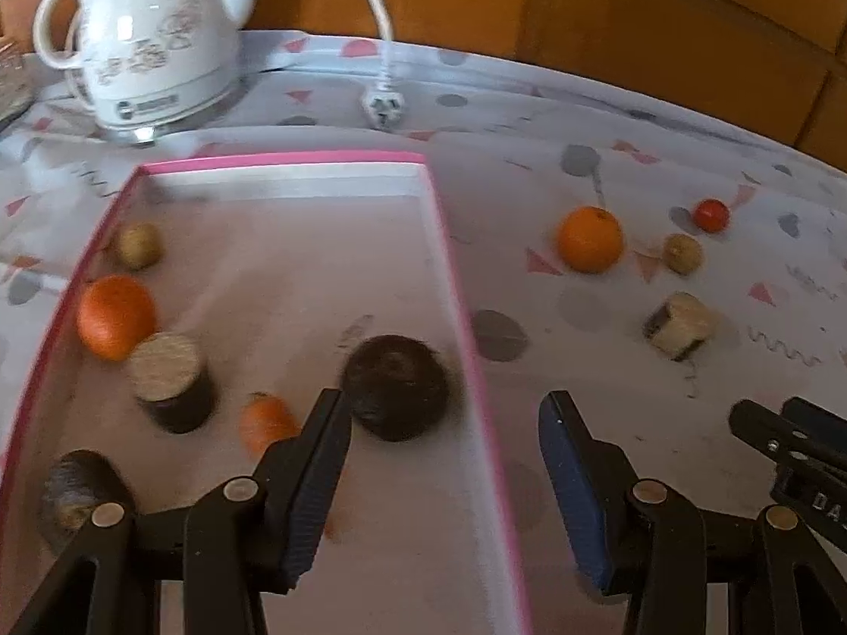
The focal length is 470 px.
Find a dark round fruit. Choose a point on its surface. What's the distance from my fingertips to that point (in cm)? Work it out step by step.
Where the fingertips would meet: at (441, 395), depth ≈ 13.1 cm
Dark round fruit: at (396, 387), depth ≈ 16.8 cm
Ahead = object depth - fingertip depth = 16.8 - 13.1 = 3.7 cm
Right of the fingertips ≈ -1.7 cm
Down from the fingertips ≈ 0.7 cm
Straight-line distance = sqrt(ahead^2 + right^2 + down^2) = sqrt(3.7^2 + (-1.7)^2 + 0.7^2) = 4.1 cm
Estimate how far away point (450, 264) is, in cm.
21.2
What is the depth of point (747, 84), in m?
0.43
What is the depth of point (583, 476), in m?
0.08
